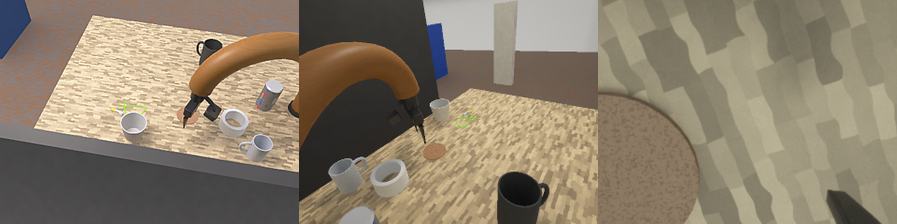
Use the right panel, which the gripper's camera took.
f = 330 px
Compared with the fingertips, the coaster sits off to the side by 4 centimetres left.
